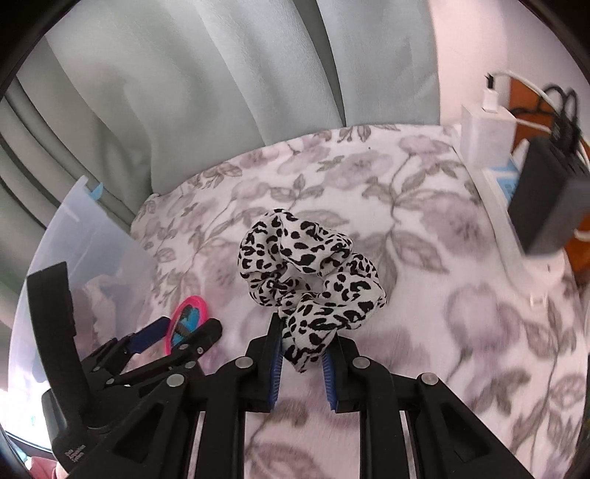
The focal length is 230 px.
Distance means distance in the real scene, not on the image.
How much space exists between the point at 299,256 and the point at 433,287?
0.353 feet

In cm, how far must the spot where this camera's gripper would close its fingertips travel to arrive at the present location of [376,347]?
6.0

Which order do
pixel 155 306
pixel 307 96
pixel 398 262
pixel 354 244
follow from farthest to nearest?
1. pixel 155 306
2. pixel 307 96
3. pixel 354 244
4. pixel 398 262

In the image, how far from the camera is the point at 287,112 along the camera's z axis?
0.791 feet

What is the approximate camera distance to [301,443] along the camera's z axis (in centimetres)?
12.0

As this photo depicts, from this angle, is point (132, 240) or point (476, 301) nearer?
point (476, 301)

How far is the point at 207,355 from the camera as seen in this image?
18.5 cm

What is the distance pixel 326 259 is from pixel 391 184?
148mm

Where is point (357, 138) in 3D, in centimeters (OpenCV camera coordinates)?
(7.8, -16.1, 26.6)

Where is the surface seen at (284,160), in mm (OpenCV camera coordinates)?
(-22, -140, 302)

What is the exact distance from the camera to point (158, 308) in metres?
0.247

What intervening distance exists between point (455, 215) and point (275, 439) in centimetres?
23.8

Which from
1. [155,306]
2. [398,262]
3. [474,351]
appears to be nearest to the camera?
[474,351]

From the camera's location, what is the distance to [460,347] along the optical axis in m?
0.116

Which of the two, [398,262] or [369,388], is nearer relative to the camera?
[369,388]

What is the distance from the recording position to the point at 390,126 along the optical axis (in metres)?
0.256

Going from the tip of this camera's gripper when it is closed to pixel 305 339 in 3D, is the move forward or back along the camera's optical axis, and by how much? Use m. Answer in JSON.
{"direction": "back", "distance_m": 0.037}

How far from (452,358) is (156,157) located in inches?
18.83

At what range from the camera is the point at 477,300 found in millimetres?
126

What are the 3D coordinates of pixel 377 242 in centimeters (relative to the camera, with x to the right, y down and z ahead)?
(6.6, -1.3, 18.4)

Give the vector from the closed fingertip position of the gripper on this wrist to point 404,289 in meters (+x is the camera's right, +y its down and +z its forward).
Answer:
(0.077, -0.013, 0.026)

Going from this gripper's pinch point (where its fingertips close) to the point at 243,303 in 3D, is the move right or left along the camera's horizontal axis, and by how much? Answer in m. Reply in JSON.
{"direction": "left", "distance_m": 0.053}

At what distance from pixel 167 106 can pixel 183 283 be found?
0.844 ft

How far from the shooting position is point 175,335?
181 millimetres

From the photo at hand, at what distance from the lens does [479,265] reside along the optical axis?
5.39 inches

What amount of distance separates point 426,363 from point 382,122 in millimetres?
288

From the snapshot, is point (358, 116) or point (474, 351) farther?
point (358, 116)
